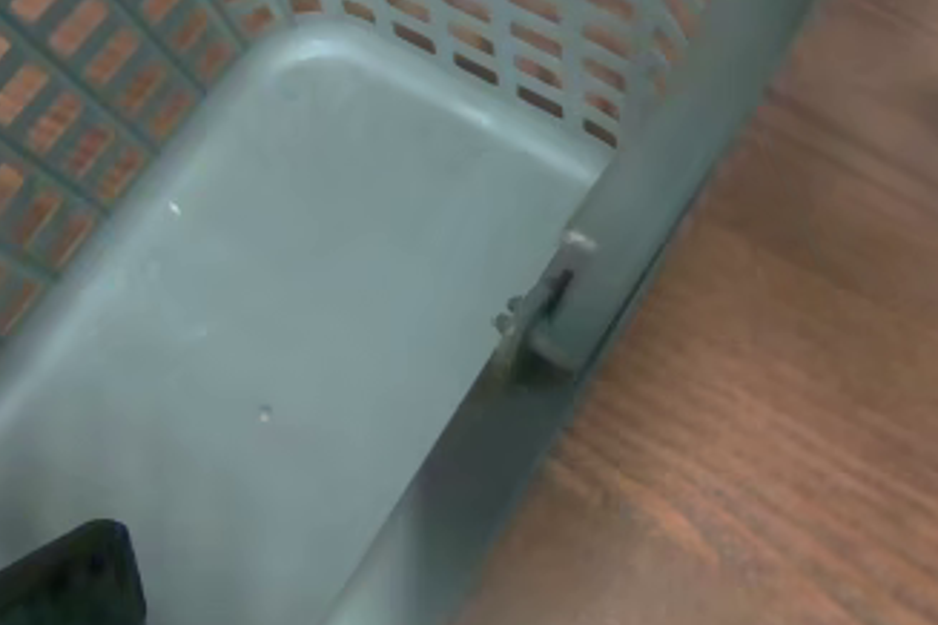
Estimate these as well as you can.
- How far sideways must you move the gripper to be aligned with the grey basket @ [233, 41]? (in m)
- About 0.169 m left.
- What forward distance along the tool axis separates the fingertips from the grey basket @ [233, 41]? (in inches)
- Around 15.0 in to go.
